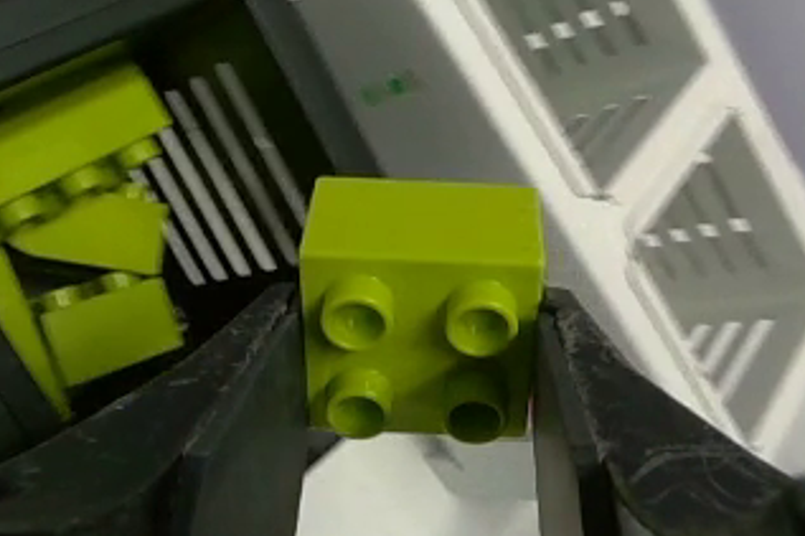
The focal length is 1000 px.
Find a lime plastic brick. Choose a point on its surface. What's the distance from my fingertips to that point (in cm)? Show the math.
Where the fingertips would meet: at (422, 309), depth ≈ 14.9 cm
Lime plastic brick: at (422, 275), depth ≈ 13.3 cm
Ahead = object depth - fingertip depth = 13.3 - 14.9 = -1.6 cm
Right of the fingertips ≈ 0.1 cm
Down from the fingertips ≈ -0.6 cm
Distance = √(ahead² + right² + down²) = √((-1.6)² + 0.1² + (-0.6)²) = 1.7 cm
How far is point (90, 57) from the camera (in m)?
0.196
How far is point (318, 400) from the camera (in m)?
0.143
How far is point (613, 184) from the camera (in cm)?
26.9
